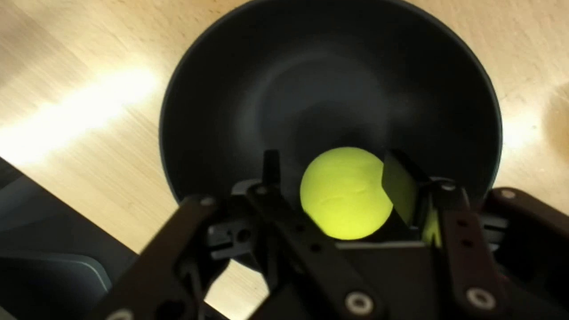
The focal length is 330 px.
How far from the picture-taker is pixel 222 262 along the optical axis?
11.2 cm

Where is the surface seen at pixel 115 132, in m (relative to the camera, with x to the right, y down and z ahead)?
(-0.124, -0.021, 0.239)

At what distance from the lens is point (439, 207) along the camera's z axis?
0.10 m

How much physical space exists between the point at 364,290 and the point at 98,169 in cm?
24.7

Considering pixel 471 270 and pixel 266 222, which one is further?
pixel 266 222

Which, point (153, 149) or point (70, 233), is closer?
point (153, 149)

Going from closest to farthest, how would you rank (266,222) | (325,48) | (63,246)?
(266,222) < (325,48) < (63,246)

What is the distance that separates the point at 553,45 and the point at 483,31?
40 millimetres

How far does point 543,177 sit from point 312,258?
215mm

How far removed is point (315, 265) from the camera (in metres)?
0.08

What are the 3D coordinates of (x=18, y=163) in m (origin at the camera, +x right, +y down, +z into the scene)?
(-0.216, 0.001, 0.264)

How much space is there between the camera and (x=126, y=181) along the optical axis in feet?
0.84

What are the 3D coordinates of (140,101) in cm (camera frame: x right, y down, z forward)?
(-10.0, -4.2, 22.6)

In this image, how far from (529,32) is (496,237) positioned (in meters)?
0.14

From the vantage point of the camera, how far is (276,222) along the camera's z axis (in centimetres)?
9.5

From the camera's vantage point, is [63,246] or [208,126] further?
[63,246]

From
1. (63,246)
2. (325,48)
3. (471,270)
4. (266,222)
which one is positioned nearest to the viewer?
(471,270)

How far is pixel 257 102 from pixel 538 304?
0.17 meters

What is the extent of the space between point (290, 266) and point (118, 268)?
1.02m

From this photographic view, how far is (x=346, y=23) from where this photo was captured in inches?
6.77

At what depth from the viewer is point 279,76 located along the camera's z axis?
20.4cm

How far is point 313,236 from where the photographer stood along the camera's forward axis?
0.09 metres

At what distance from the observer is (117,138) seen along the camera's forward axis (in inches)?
9.46
